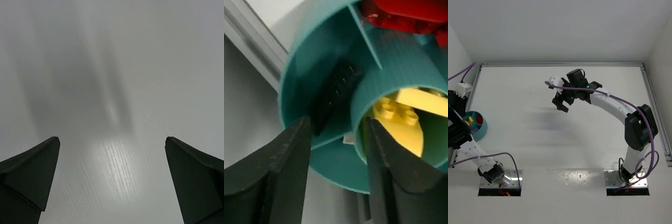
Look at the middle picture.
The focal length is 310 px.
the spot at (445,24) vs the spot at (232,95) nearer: the spot at (445,24)
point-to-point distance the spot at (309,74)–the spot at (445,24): 10.9 centimeters
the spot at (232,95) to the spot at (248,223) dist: 29.7 centimeters
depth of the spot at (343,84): 18.0 centimeters
